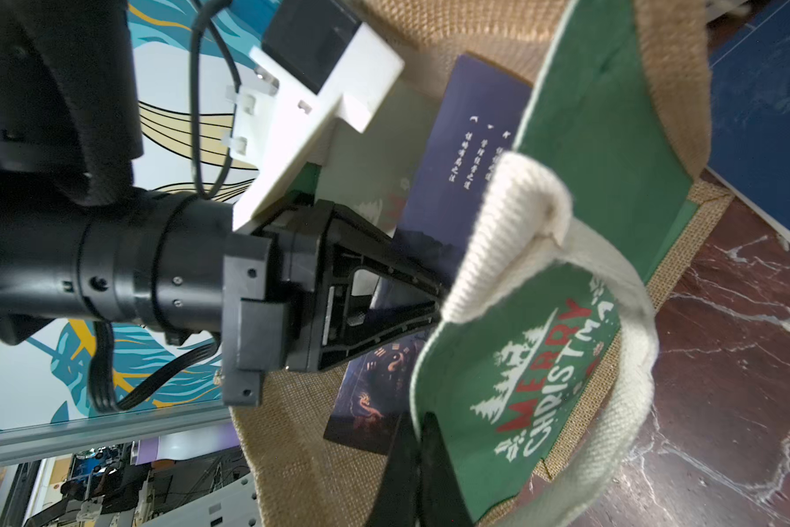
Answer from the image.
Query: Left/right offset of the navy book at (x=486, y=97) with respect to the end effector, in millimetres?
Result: right 28
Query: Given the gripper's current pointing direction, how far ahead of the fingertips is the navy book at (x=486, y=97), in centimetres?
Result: 7.2
